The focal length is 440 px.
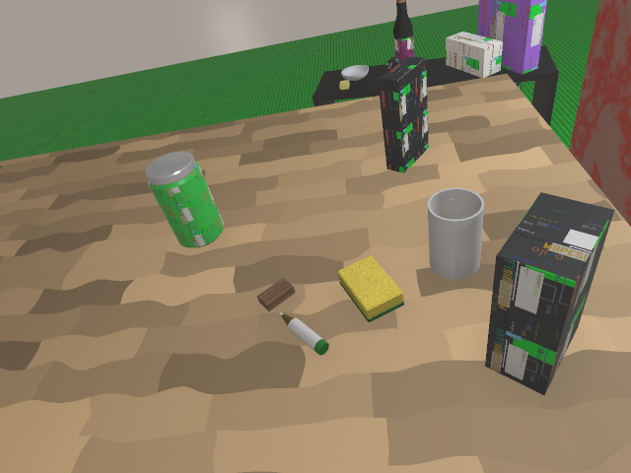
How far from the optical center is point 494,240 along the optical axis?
0.636 m

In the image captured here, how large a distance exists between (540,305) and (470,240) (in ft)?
0.584

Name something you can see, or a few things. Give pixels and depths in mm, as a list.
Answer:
- jar (184,199): 690 mm
- marker (306,334): 552 mm
- box (404,112): 743 mm
- sponge (371,289): 577 mm

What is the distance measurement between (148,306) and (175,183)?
194mm

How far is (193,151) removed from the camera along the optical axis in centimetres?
104.7

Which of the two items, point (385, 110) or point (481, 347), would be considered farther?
point (385, 110)

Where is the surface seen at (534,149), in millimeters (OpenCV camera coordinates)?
(394, -157, 786)

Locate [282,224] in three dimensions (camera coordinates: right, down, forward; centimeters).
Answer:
(-5.8, -2.2, 76.4)

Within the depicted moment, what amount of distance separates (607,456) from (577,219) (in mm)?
221

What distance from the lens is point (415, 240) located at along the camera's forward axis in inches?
26.28

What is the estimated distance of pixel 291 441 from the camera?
1.545ft

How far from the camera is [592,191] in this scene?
2.211ft

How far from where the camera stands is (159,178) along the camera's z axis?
0.665 m

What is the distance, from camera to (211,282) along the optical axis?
2.251ft

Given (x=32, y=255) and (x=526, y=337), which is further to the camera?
(x=32, y=255)

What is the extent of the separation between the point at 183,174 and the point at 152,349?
262 mm

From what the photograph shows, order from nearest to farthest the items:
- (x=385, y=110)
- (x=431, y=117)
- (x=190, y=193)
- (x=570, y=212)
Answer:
1. (x=570, y=212)
2. (x=190, y=193)
3. (x=385, y=110)
4. (x=431, y=117)

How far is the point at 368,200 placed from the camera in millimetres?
767
